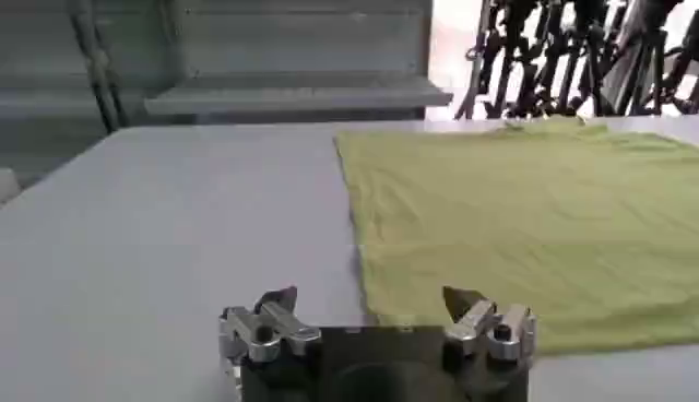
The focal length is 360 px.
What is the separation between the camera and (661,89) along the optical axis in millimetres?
1300

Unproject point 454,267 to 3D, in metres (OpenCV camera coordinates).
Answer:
(0.082, 0.048, 0.284)

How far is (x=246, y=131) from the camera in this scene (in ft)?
1.89

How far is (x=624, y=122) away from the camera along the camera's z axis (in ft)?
2.12

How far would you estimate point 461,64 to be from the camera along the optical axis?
4.729 ft

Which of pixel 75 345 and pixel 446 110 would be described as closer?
pixel 75 345

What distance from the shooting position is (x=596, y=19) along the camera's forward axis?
4.020 feet

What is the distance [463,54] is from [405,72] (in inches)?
9.85

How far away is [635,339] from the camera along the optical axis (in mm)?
224

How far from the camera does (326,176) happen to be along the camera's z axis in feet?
1.42

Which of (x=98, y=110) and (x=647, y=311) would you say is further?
(x=98, y=110)

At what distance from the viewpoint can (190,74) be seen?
131.0 centimetres

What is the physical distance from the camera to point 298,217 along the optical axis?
34.7cm

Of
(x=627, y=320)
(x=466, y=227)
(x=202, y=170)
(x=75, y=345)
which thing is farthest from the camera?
(x=202, y=170)

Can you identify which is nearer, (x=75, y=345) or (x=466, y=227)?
(x=75, y=345)

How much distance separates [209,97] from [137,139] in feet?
1.89

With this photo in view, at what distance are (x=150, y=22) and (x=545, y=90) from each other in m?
1.35

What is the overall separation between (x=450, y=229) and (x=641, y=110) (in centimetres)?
144.7

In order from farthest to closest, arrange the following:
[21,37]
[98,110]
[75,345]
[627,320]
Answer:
1. [21,37]
2. [98,110]
3. [627,320]
4. [75,345]

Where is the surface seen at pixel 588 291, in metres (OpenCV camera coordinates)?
(0.173, 0.062, 0.261)

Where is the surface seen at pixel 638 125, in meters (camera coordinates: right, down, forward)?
(0.511, -0.143, 0.634)

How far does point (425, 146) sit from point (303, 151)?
17.5 centimetres

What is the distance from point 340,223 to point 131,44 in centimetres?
126.1
